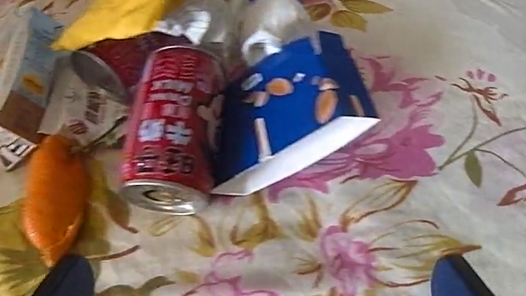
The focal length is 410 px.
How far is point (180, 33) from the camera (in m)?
0.229
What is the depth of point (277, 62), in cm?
23.8
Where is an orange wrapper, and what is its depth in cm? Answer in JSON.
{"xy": [54, 199], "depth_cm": 20.5}
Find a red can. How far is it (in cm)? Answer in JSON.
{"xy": [170, 132], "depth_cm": 20.1}
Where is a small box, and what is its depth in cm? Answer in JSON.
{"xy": [27, 70], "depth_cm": 24.1}
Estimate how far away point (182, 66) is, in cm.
21.9
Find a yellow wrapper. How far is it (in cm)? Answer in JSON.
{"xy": [133, 6], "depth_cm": 18.2}
